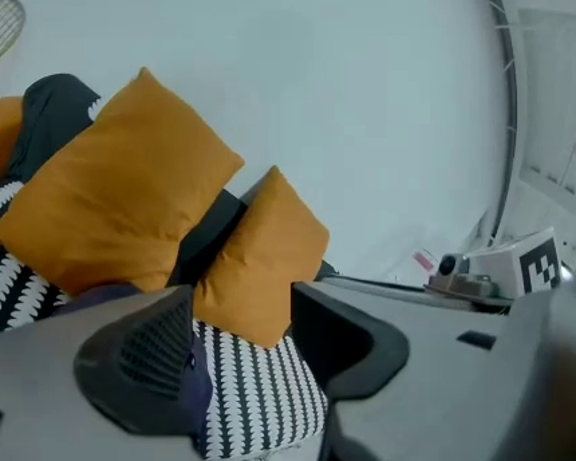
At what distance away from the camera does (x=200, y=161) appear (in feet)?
1.388

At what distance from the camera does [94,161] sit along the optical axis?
257 millimetres

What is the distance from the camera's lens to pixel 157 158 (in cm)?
33.8

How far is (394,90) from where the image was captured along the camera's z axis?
2.299 ft

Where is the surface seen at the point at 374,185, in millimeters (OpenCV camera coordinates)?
(413, -198, 944)

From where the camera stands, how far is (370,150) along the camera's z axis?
2.687 ft

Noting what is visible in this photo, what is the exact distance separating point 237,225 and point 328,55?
2.134 feet

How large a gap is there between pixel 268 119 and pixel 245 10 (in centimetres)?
35.0

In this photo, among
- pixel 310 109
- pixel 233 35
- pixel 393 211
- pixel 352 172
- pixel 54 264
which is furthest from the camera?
pixel 393 211

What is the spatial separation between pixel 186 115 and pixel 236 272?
1.452ft

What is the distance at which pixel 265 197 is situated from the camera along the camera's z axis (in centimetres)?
64.7

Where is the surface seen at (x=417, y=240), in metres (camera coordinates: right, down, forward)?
(0.941, 0.100, 1.449)

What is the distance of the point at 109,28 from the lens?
22.4 cm

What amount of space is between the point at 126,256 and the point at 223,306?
308mm

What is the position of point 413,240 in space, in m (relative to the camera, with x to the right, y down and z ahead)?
(0.890, 0.096, 1.421)

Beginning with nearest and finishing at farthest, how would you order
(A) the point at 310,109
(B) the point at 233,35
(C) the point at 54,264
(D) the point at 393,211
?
(C) the point at 54,264 < (B) the point at 233,35 < (A) the point at 310,109 < (D) the point at 393,211

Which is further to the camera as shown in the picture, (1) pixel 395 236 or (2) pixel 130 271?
(1) pixel 395 236

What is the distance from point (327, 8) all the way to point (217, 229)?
2.770 ft

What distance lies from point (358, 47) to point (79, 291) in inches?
42.08

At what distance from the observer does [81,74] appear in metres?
0.260

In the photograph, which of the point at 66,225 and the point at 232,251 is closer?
the point at 66,225

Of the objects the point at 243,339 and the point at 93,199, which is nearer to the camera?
the point at 93,199

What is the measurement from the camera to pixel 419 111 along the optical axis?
0.814m
